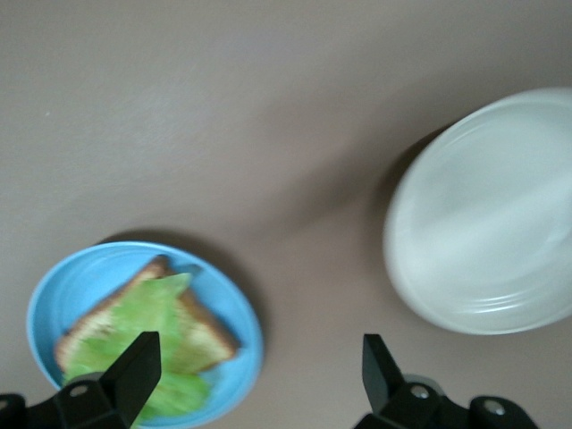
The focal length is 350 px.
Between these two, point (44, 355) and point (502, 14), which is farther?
point (44, 355)

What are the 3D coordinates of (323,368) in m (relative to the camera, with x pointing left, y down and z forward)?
(-0.034, 0.150, 0.339)

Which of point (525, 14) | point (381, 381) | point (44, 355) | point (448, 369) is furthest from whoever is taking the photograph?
point (448, 369)

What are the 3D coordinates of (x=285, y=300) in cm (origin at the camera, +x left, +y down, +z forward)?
(0.3, 7.7, 31.5)

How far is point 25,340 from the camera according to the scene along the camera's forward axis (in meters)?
0.329

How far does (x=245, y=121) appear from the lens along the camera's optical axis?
0.871ft

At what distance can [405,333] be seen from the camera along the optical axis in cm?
32.6

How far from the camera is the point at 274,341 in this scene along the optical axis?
33.0 cm

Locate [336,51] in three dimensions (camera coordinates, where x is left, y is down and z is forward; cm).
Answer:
(-3.5, -11.9, 24.9)

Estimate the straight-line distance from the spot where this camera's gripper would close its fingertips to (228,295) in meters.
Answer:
0.134

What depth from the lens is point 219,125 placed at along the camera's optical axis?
0.266m

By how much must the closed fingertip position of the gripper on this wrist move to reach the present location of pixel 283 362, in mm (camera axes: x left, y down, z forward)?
(-6, 84, 173)

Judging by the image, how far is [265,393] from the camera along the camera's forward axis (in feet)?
1.146

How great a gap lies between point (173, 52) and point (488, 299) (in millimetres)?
327

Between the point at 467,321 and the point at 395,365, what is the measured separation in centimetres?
21.4

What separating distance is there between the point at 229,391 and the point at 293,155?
227mm

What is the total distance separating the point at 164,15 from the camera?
24.2 centimetres

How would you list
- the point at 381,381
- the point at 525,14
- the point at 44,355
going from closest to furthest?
the point at 381,381 → the point at 525,14 → the point at 44,355

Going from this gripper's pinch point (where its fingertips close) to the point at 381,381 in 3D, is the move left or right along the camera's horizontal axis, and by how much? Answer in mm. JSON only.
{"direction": "right", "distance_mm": 43}

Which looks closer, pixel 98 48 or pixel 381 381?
pixel 381 381

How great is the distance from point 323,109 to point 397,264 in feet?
0.437

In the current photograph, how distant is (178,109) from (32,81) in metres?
0.109

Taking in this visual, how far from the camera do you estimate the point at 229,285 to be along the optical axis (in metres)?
0.281

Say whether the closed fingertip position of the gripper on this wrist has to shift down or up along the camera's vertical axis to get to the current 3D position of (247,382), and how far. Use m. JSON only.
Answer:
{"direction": "down", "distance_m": 0.091}

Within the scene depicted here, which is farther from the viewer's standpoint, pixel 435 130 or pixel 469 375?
pixel 469 375

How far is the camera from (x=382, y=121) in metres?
0.264

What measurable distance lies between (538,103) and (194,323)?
12.49 inches
